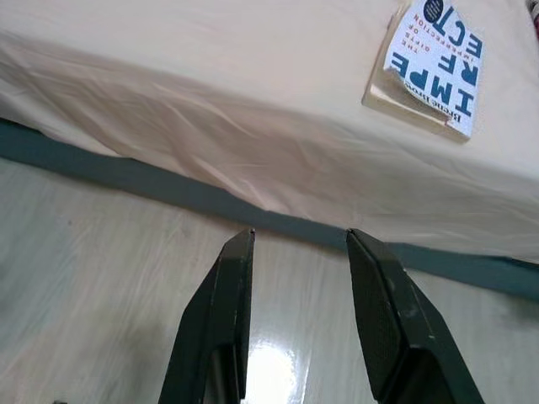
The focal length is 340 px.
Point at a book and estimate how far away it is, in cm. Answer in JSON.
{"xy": [431, 63], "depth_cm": 46.4}
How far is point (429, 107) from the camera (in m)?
0.44
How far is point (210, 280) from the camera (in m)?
0.08
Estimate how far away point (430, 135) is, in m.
0.45
